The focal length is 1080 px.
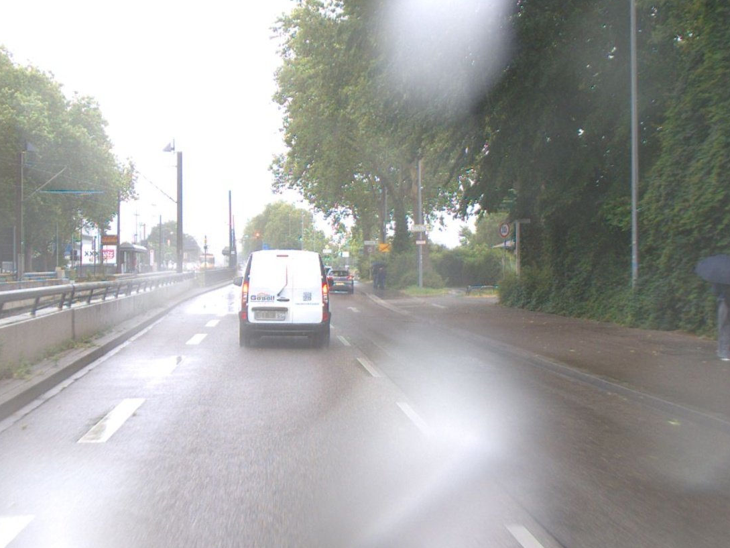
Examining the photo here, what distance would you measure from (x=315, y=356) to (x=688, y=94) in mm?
9974

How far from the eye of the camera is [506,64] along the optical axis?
1205 inches

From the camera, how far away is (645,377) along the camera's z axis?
15.1 metres

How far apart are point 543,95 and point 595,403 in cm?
1720

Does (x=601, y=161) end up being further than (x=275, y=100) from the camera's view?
No

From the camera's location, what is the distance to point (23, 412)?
11.1m

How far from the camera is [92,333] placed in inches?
791

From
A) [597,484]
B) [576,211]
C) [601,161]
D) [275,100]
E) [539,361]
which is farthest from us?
[275,100]

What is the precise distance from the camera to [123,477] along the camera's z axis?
25.7 ft

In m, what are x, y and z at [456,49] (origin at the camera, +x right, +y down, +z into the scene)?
(2.37, -5.58, 28.35)

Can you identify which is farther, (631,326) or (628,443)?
(631,326)

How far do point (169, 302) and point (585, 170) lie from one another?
14.8 m

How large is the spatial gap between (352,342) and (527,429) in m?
11.2

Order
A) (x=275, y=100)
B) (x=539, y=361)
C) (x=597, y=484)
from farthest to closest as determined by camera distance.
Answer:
(x=275, y=100) → (x=539, y=361) → (x=597, y=484)

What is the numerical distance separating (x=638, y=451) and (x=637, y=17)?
71.4 feet

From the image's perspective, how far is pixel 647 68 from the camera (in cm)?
2807

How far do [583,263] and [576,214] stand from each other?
4.40 ft

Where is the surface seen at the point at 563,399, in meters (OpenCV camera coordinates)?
(2.39, 1.44, 13.24)

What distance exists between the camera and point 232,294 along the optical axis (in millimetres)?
19514

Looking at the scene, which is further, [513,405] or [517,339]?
[517,339]

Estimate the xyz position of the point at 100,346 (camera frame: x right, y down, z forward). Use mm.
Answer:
(-4527, 1187, 18335)

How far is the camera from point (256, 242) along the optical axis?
775 inches

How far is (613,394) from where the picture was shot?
45.8 feet
